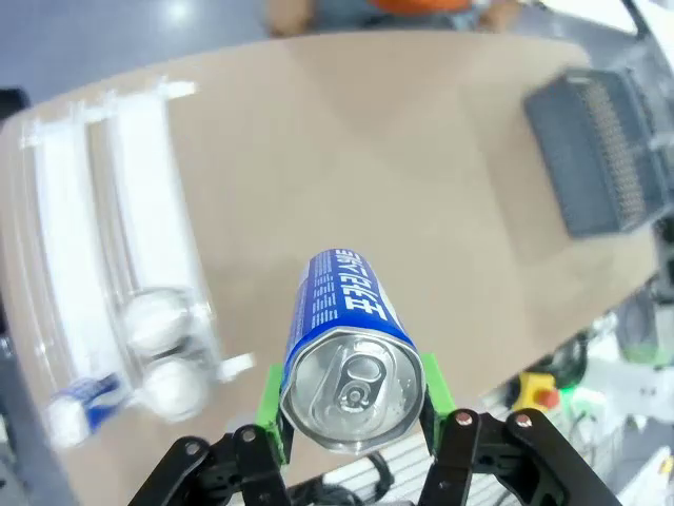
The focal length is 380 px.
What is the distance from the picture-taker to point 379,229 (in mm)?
501

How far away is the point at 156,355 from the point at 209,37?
1494 millimetres

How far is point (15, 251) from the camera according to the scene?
0.368 meters

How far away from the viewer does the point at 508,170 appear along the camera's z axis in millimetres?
571

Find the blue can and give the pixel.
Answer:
[342, 300]

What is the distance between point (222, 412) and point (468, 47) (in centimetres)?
69.0

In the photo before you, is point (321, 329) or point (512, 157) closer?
point (321, 329)

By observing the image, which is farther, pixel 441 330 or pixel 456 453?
pixel 441 330

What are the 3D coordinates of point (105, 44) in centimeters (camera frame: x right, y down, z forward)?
(-97.2, -89.9, 121.9)

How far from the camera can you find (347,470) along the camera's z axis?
0.593 meters

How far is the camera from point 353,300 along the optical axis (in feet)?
0.452

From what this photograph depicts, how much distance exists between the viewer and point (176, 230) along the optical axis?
42.7 cm

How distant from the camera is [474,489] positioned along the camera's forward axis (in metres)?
0.647

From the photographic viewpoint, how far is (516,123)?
1.931 ft

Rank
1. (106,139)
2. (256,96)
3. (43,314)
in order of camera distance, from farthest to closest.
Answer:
(256,96) → (106,139) → (43,314)

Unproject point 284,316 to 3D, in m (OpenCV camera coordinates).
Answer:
(-0.064, 0.069, 0.457)

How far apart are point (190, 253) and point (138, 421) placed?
218 millimetres

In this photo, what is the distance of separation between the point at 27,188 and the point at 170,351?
32.4 centimetres
